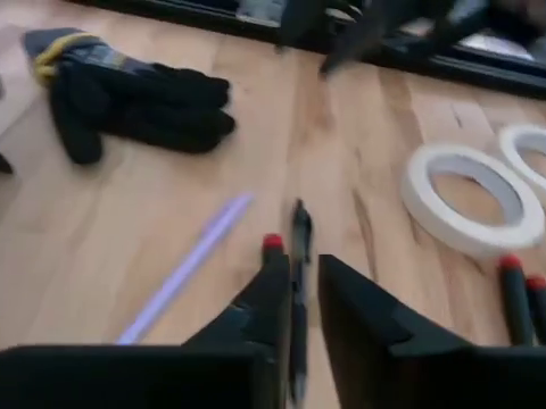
please estimate depth for pixel (278,223)
=> 0.265 meters
the camera and pixel (94,61) less than 0.5 meters apart?
=> Yes
How far are pixel (94,61) and pixel (158,76) from each other?
=> 0.053 meters
